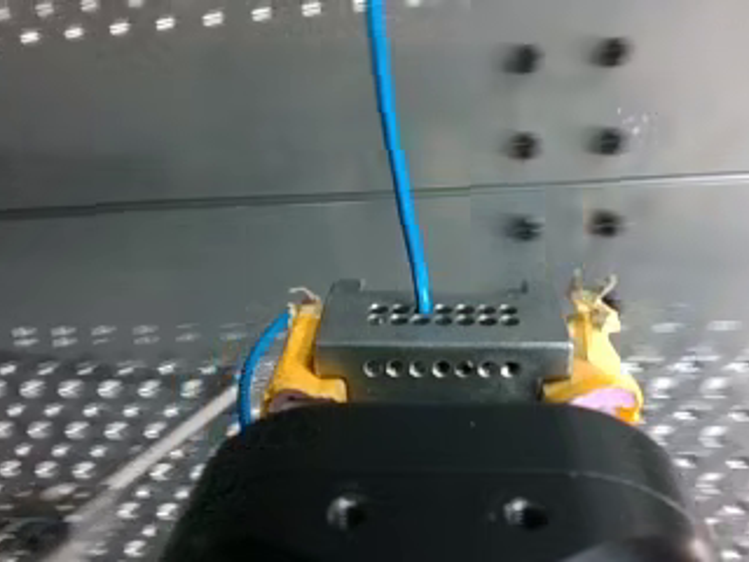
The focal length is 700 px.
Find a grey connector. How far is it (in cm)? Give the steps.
Position in the image: (438, 336)
Opposite edges: (317, 341), (569, 341)
Span in pixels = 569 - 317 = 252 px
Real span ≈ 4.3 cm
Distance from the camera = focal length * real span / span in pixels = 700 * 4.3 / 252 = 11.9 cm
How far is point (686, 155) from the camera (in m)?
0.273
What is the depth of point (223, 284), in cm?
32.0
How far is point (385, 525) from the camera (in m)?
0.072
